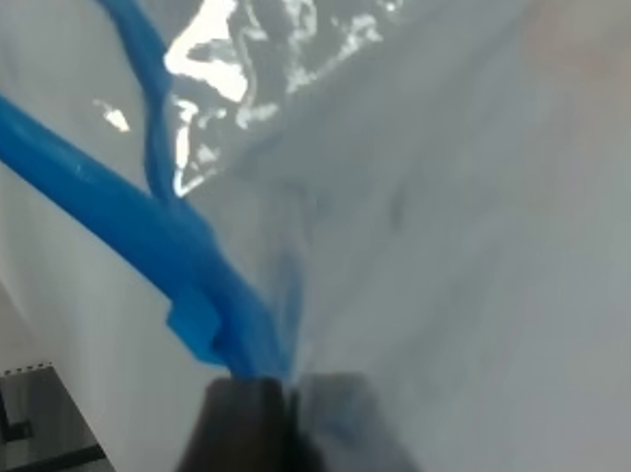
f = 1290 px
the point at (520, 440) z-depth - 12.2 inches
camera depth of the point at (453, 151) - 13.0 inches
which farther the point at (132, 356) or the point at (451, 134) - the point at (132, 356)
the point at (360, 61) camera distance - 14.0 inches
